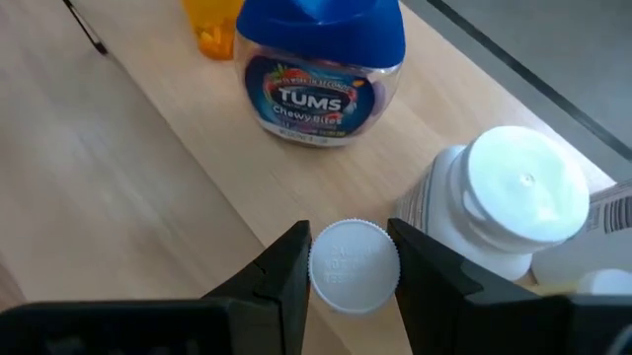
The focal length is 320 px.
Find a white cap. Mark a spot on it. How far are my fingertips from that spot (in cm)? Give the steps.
Where the fingertips would meet: at (353, 232), depth: about 10.9 cm
White cap: at (354, 256), depth: about 9.0 cm
Forward = object depth - fingertip depth = 9.0 - 10.9 = -1.9 cm
Right of the fingertips: about -0.2 cm
Down from the fingertips: about 0.4 cm
Straight-line distance = sqrt(forward^2 + right^2 + down^2) = sqrt((-1.9)^2 + (-0.2)^2 + 0.4^2) = 2.0 cm
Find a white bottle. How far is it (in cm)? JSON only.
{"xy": [497, 201], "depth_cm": 9.5}
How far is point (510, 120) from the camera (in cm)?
20.7
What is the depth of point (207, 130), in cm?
17.9
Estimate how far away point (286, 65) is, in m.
0.124
